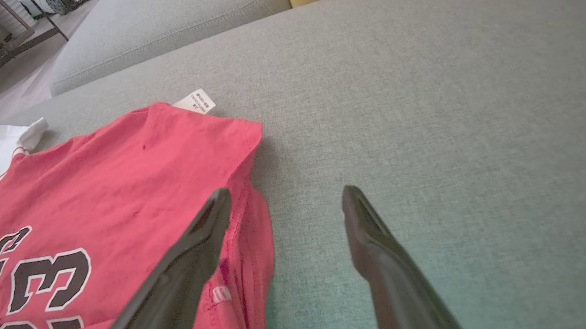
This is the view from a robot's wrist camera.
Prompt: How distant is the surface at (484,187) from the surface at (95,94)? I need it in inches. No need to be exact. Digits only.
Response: 17

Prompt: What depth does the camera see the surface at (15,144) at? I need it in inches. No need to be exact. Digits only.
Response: 11

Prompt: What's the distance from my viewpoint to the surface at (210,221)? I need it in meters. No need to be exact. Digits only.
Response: 0.09

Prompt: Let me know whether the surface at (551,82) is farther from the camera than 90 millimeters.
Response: Yes.

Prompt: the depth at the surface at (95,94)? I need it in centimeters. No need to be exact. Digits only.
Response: 36

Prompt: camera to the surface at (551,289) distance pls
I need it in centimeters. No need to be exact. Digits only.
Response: 13

